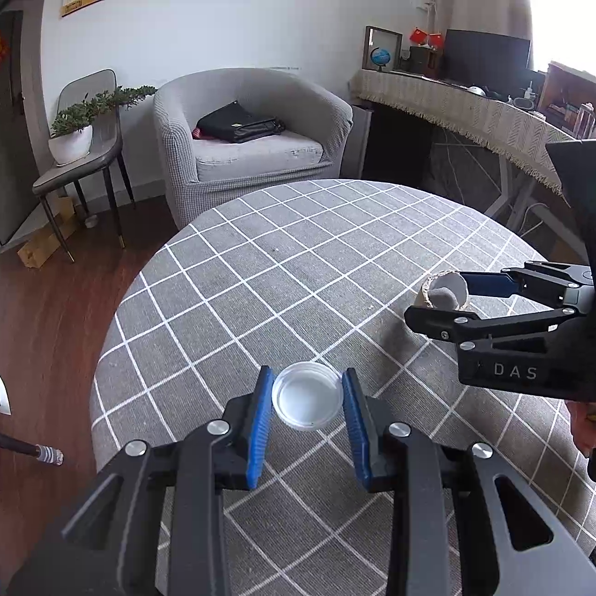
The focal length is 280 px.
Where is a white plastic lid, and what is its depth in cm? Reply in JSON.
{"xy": [306, 400], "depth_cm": 11.4}
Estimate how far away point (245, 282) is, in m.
0.205
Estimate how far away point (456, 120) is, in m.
0.770
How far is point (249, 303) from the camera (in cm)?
19.3
